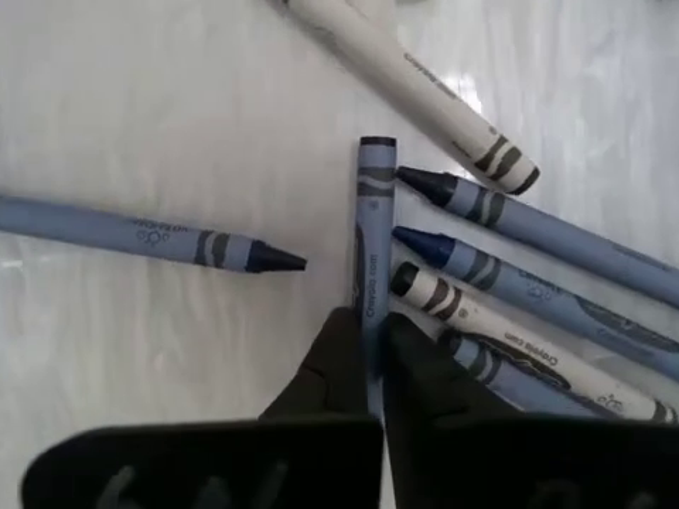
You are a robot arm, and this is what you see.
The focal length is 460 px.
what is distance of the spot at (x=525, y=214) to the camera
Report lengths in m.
0.10 meters
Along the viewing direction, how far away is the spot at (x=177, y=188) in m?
0.10 meters
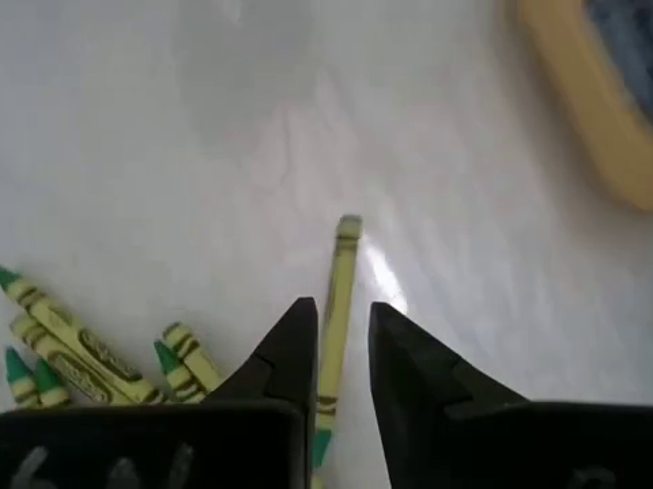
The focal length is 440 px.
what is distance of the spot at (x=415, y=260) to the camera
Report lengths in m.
0.18 meters
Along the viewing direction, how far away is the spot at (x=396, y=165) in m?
0.19 meters
